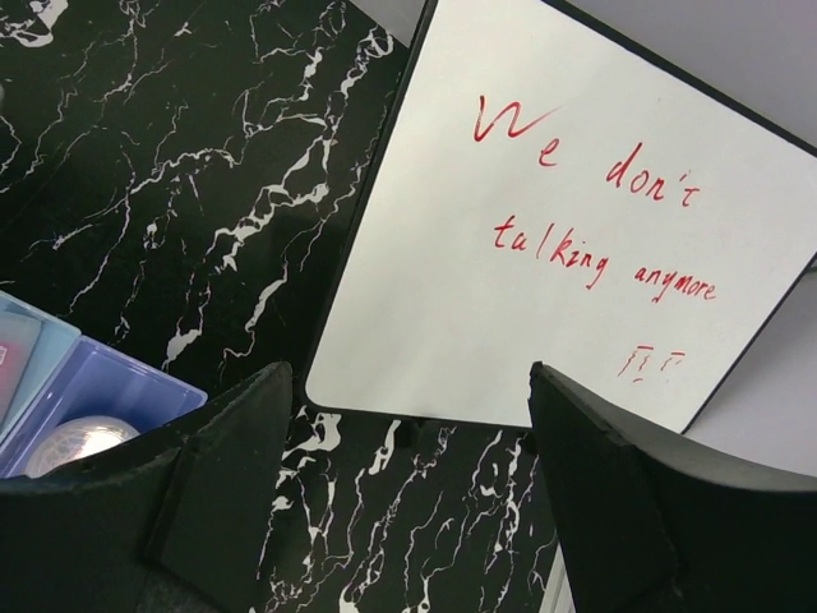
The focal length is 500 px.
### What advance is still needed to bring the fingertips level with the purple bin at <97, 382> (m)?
In the pointing direction, the distance still to close between the jaws and the purple bin at <97, 382> is 0.092 metres.

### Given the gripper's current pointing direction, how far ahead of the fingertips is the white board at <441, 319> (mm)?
For the fingertips to be even with the white board at <441, 319>, the arm must advance 145 millimetres.

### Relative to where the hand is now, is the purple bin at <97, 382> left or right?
For alignment with the purple bin at <97, 382>, the direction of travel is left.

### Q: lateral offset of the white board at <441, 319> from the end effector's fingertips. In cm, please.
I need to move sideways to line up with the white board at <441, 319>, and the move is 2.2 centimetres to the right.

